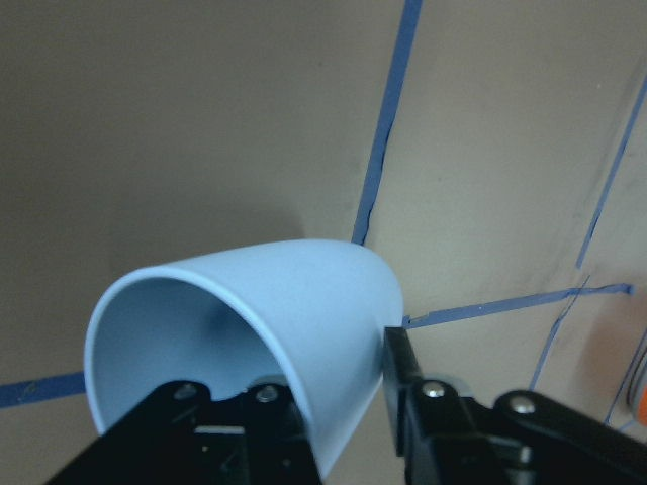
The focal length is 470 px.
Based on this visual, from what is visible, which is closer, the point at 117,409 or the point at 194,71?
the point at 117,409

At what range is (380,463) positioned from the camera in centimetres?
33.3

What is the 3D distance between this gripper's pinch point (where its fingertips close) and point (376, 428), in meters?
0.179

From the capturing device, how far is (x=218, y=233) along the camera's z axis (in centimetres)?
19.7

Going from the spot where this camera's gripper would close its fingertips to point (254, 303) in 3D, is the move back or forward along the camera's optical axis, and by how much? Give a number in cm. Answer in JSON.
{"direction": "back", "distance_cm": 3.6}

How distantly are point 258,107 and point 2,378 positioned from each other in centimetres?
13.7

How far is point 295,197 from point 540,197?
7.67 inches

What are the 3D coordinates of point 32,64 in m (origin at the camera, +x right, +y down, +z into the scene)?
(-0.090, -0.053, 0.141)

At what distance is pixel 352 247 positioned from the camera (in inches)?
7.80

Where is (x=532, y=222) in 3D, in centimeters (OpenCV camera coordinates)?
(14.0, -1.3, 32.9)

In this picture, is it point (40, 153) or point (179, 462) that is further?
point (40, 153)

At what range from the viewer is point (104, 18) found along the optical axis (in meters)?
0.147

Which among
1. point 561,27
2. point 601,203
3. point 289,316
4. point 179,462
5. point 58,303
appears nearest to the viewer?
point 179,462

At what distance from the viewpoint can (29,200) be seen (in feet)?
0.505

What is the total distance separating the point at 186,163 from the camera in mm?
178

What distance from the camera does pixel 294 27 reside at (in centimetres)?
18.2

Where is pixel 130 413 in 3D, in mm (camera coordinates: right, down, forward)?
(-44, 38, 104)

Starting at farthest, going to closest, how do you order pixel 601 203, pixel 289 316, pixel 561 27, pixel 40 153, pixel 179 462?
1. pixel 601 203
2. pixel 561 27
3. pixel 40 153
4. pixel 289 316
5. pixel 179 462

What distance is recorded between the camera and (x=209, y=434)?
0.335ft

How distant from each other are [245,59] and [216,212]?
0.198 ft

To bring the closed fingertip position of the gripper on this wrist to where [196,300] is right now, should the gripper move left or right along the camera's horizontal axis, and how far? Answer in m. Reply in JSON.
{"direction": "left", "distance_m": 0.061}

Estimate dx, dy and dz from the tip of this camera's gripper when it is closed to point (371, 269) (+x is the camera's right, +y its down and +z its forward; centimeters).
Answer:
(0.4, -2.8, 2.3)

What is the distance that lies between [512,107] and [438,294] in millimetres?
120

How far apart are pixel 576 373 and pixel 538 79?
0.333m

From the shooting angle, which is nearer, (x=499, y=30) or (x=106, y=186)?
(x=106, y=186)

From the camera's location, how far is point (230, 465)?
0.334ft

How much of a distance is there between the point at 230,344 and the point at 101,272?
0.056 m
